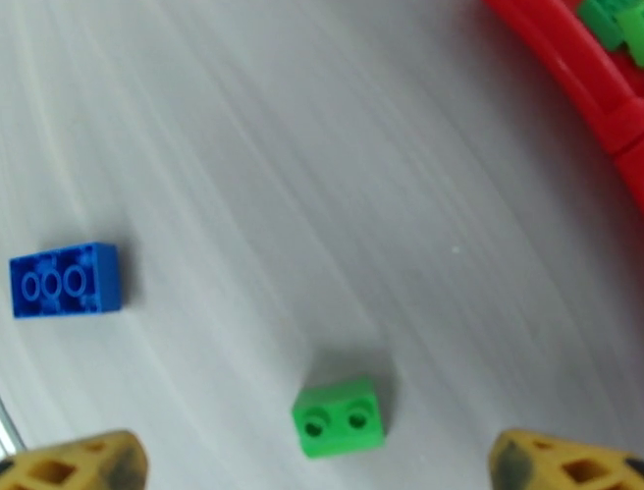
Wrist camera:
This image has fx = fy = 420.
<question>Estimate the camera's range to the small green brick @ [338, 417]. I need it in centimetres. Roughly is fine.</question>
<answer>14 centimetres</answer>
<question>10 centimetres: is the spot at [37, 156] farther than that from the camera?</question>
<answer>yes</answer>
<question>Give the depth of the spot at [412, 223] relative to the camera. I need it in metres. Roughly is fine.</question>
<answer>0.17 metres</answer>
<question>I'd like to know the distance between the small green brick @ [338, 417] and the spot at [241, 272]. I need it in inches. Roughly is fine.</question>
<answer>3 inches</answer>
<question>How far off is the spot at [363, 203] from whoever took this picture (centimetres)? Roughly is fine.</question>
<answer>17 centimetres</answer>
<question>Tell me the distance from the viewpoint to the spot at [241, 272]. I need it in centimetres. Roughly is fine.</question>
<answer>18 centimetres</answer>
